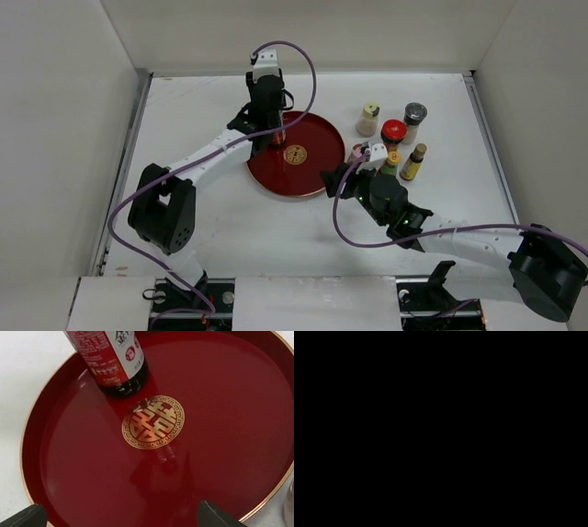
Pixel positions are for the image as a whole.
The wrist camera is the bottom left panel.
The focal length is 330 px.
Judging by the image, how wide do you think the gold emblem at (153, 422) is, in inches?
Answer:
2.7 in
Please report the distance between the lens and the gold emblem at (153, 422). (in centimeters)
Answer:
35.5 cm
